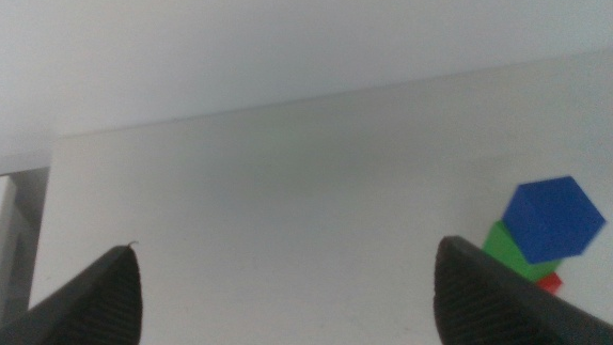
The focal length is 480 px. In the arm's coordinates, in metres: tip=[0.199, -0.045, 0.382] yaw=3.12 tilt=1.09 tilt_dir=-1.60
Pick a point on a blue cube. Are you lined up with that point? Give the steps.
Blue cube: at (555, 217)
Going straight down, the gripper lands: below the picture
Error right in the picture ≈ 0.227 m
Error up in the picture ≈ 0.164 m
Picture right, in the arm's axes = (cos(yaw), sin(yaw)) = (cos(3.12), sin(3.12)) = (-1.000, 0.022)
Picture up, in the arm's axes = (-sin(yaw), cos(yaw)) = (-0.022, -1.000)
Move = error right * picture right + error up * picture up = 0.227 * (-1.000, 0.022) + 0.164 * (-0.022, -1.000) = (-0.231, -0.159) m
Goal = tip + move = (0.199, -0.045) + (-0.231, -0.159) = (-0.032, -0.204) m
Distance to move = sqrt((-0.231)^2 + (-0.159)^2) = 0.280 m
Lined up (within 0.02 m)? 0.280 >= 0.02, so no
